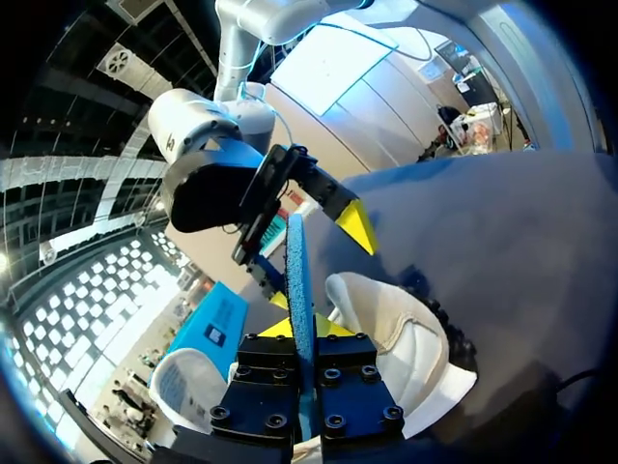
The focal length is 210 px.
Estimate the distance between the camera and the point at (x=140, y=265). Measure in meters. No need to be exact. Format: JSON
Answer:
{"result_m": 5.26}
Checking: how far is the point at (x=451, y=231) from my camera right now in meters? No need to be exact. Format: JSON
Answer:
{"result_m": 0.20}
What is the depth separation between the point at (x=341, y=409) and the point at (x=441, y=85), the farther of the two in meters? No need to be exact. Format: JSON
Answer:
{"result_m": 1.54}
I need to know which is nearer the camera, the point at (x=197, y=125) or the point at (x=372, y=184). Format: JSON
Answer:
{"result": "point at (x=197, y=125)"}
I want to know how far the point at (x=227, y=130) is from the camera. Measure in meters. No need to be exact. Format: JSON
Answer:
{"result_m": 0.20}
